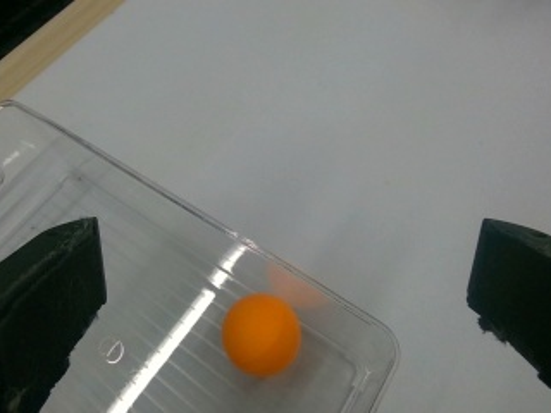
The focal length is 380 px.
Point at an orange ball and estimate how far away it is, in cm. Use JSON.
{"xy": [262, 331], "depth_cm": 17.7}
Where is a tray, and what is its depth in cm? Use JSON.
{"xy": [21, 178], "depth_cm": 30.3}
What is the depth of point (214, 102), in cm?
31.1
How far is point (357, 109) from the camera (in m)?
0.287
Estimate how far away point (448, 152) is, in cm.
25.8
